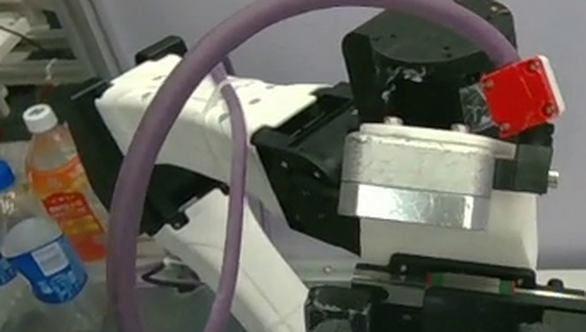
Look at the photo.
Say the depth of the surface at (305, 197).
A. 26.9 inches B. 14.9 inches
B.
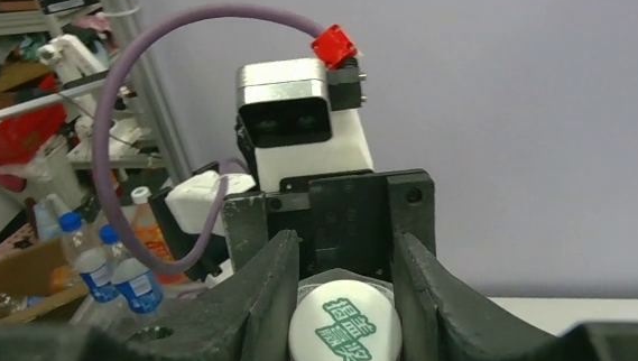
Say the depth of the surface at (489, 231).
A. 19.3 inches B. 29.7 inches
B.
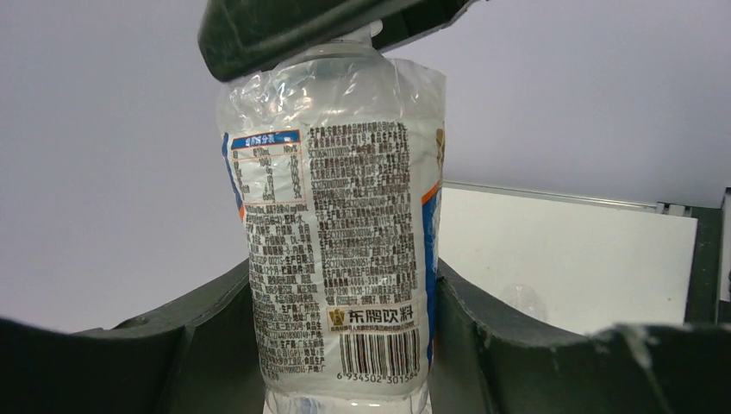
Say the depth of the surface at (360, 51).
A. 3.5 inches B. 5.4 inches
A.
